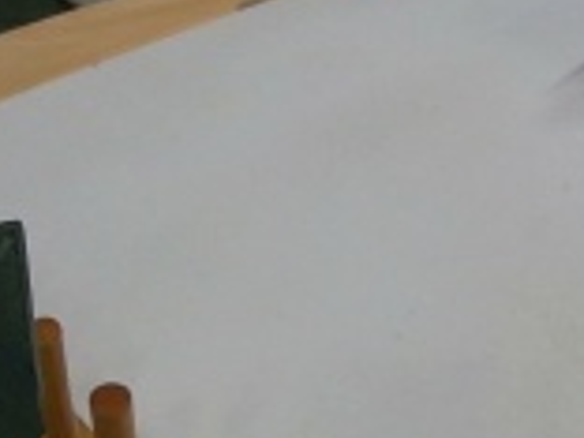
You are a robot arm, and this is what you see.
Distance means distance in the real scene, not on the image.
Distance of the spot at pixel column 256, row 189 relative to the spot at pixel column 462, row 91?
~15 cm

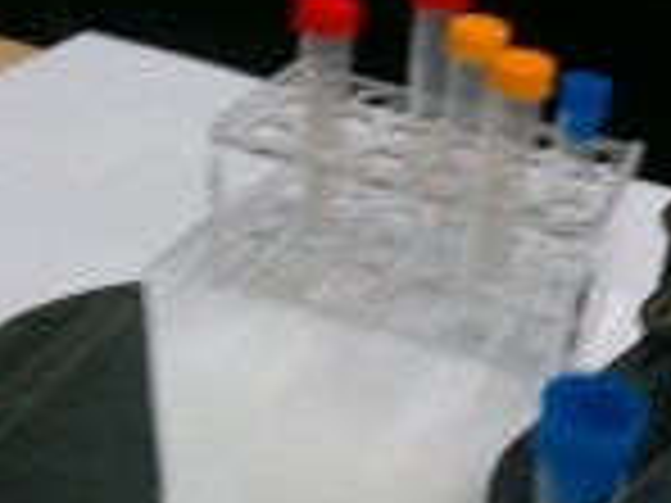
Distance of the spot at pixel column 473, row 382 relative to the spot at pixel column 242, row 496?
~10 cm

